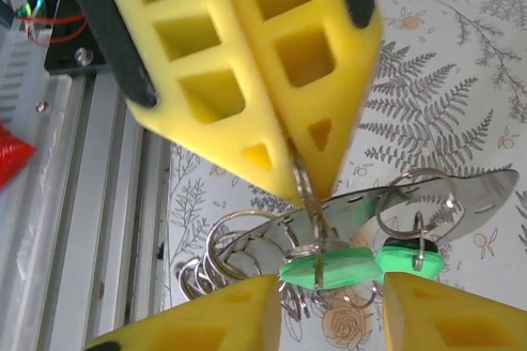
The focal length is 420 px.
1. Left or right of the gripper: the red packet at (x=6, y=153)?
Left.
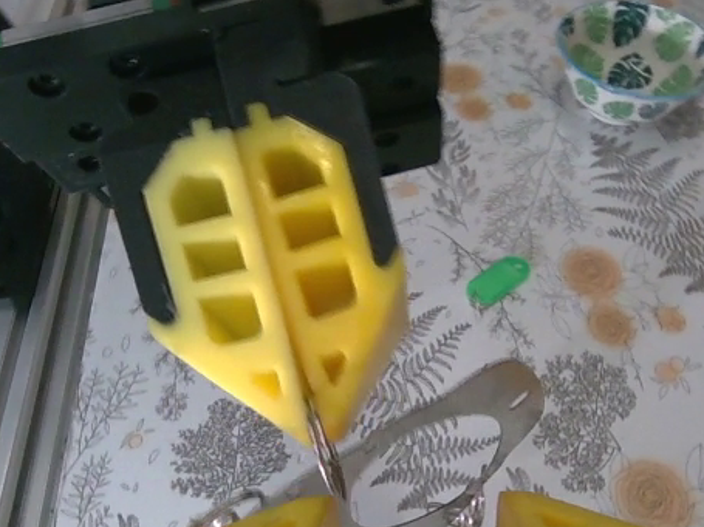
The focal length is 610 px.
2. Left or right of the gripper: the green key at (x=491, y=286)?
Right.
